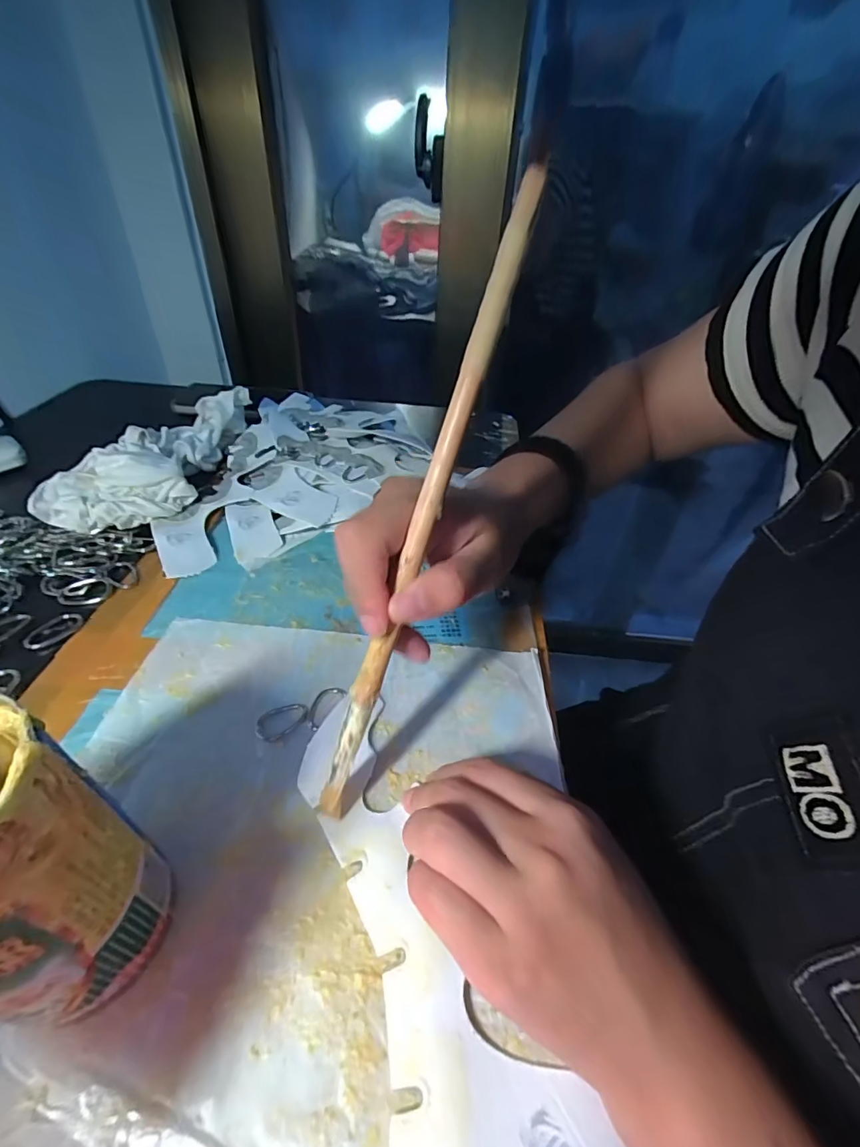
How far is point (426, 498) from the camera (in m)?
0.182
